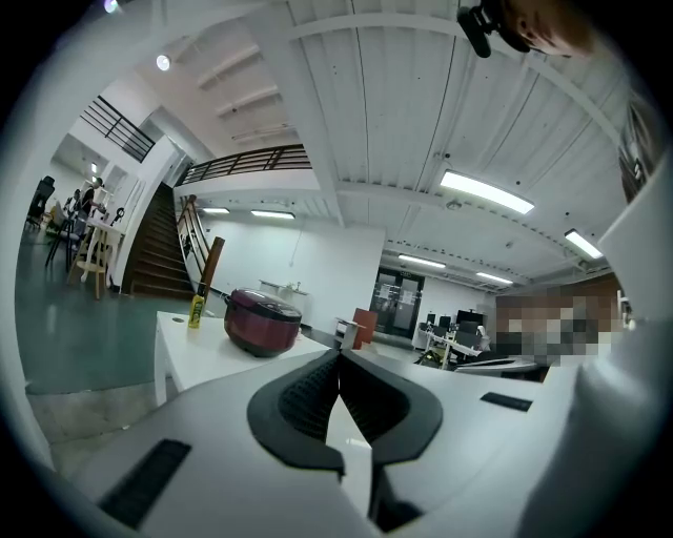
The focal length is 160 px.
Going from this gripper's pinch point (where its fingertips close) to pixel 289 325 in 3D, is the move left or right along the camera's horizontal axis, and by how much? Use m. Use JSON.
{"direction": "left", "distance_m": 0.183}

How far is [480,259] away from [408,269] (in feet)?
7.185

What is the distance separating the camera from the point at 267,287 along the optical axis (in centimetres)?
305.0

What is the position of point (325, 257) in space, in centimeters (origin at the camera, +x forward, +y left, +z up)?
(349.5, 22.9, 30.6)

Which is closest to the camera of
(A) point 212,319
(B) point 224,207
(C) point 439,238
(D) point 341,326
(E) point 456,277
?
(A) point 212,319

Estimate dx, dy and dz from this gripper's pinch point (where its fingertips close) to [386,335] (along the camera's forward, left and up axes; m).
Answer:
(5.115, -1.769, -2.198)

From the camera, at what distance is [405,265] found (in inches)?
193.84

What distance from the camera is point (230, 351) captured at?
1.715 feet

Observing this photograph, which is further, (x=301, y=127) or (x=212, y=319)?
(x=301, y=127)

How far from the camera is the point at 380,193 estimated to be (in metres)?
2.185

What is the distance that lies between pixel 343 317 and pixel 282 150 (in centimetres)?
391.6

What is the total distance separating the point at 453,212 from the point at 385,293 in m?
3.910

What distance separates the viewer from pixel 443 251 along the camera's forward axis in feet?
12.066

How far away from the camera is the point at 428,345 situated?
393.7 centimetres

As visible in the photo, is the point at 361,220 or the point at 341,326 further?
the point at 361,220

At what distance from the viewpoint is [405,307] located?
5332 millimetres

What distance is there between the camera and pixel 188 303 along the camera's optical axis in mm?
2123

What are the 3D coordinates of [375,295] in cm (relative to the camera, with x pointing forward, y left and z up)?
(558.6, -144.3, -86.8)

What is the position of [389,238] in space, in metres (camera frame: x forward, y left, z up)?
(3.868, -1.364, 0.859)

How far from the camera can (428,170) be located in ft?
5.476

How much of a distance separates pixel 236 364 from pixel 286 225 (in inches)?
150.02

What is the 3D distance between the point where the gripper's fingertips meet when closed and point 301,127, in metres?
1.979

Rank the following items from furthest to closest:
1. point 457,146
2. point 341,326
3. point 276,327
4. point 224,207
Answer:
1. point 224,207
2. point 341,326
3. point 457,146
4. point 276,327

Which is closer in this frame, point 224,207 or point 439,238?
point 439,238

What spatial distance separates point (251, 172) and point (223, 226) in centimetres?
239.5

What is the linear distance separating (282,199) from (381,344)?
4.967 meters

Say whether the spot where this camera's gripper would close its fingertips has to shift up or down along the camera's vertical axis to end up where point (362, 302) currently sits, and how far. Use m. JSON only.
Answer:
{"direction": "down", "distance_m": 0.571}
